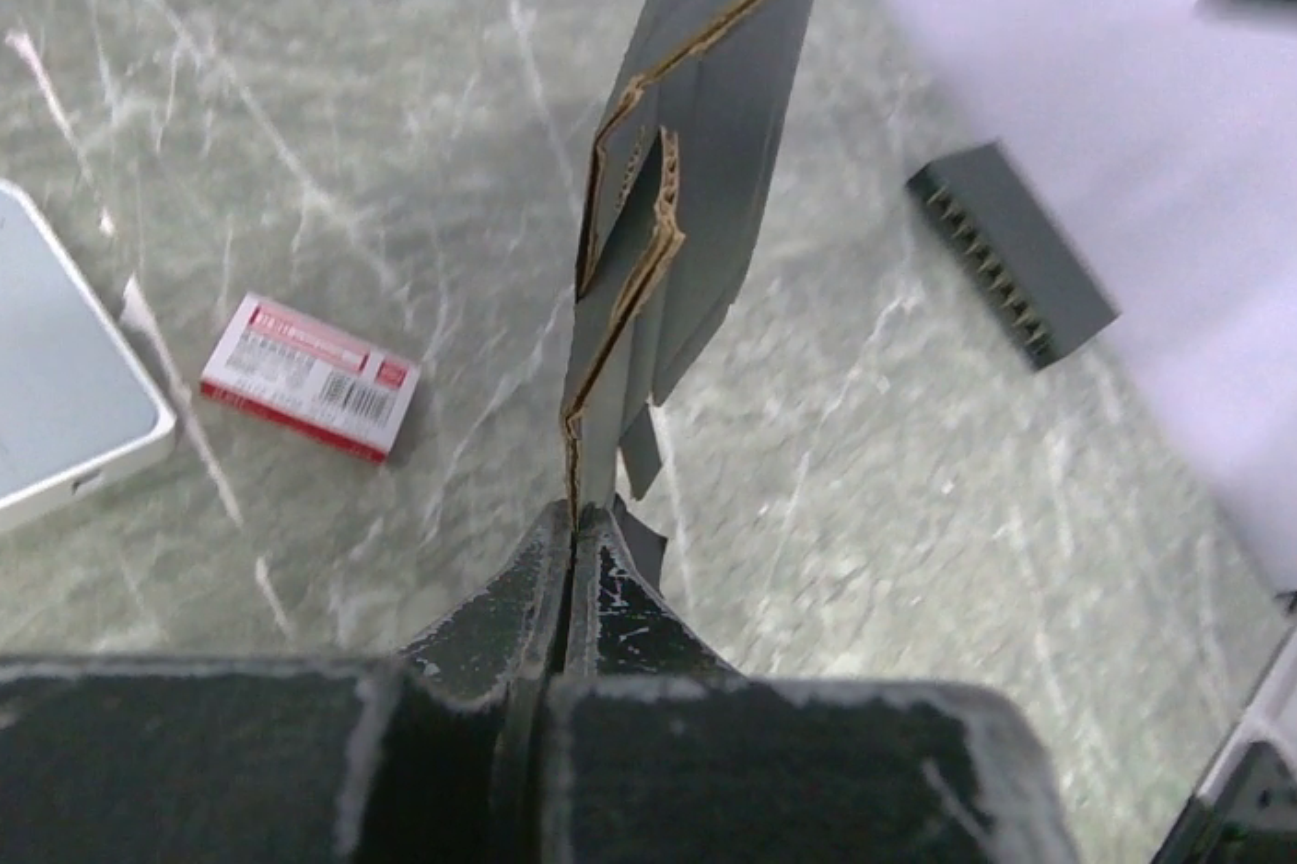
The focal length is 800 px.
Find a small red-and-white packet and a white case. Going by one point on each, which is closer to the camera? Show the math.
Small red-and-white packet: at (299, 374), depth ≈ 28.5 cm
White case: at (0, 404), depth ≈ 23.3 cm
Comparison: 23.3 < 28.5
Closer: white case
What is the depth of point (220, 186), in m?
0.317
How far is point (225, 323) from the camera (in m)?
0.295
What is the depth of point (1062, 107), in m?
0.626
